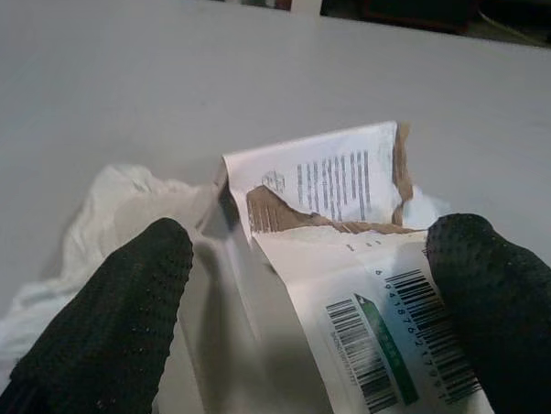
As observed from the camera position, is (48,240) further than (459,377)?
Yes

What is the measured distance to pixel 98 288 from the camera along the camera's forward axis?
6.7cm

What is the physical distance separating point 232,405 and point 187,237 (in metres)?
0.04

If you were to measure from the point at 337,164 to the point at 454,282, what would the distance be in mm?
63

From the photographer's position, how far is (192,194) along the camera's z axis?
158 mm

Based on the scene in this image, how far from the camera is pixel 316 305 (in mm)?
91

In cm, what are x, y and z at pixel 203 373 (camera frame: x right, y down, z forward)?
(-2.0, 4.5, 10.1)

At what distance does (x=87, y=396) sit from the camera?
56mm

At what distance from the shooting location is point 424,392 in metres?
0.08

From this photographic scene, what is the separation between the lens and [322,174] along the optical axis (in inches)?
5.35

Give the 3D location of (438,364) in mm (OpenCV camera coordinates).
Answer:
(37, 36, 83)

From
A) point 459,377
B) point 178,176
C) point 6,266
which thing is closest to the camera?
point 459,377

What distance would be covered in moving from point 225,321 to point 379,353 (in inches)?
2.01

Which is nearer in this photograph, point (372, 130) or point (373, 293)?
point (373, 293)

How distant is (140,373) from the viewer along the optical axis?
67 millimetres

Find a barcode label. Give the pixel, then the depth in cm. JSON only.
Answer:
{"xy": [368, 336], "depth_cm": 8.5}

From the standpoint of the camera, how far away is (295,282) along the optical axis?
0.10m

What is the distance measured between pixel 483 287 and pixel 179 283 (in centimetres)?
6.8
